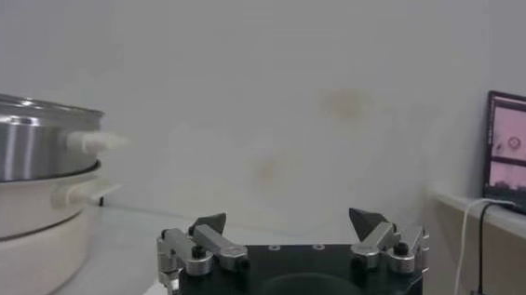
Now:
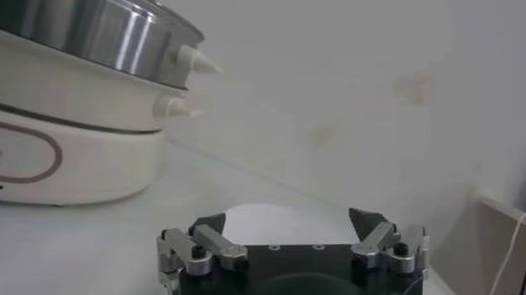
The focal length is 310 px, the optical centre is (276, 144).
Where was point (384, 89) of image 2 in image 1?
[317, 112]
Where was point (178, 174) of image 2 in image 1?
[123, 244]
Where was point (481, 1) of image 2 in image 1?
[388, 13]
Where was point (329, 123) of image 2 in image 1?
[273, 155]
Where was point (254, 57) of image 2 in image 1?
[187, 107]
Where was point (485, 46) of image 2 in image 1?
[402, 53]
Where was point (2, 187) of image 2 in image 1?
out of view
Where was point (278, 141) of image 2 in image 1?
[228, 183]
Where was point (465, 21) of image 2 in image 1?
[377, 34]
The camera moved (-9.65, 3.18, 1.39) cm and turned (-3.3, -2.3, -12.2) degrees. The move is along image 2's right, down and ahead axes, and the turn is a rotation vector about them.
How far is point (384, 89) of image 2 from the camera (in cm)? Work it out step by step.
Match in image 1: (317, 112)
Lens distortion: small
With the camera's turn undone = (317, 112) rotated by (3.3, 2.3, 12.2) degrees = (338, 105)
Parallax in x = 338 - 384 = -46 px
Pixels from centre = 338 - 276 = 62 px
Depth = (focal length * move right - pixels from centre * move ahead) / parallax = (310 * (-9.65) - 62 * 1.39) / (-46) = (-2991.5 - 86.18) / (-46) = -3077.68 / (-46) = 66.9 cm
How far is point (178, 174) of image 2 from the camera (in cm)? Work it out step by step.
Match in image 1: (123, 244)
Lens distortion: small
With the camera's turn undone = (123, 244) rotated by (3.3, 2.3, 12.2) degrees = (125, 191)
Parallax in x = 125 - 178 = -53 px
Pixels from centre = 125 - 276 = -151 px
Depth = (focal length * move right - pixels from centre * move ahead) / parallax = (310 * (-9.65) - (-151) * 1.39) / (-53) = (-2991.5 - (-209.89)) / (-53) = -2781.61 / (-53) = 52.5 cm
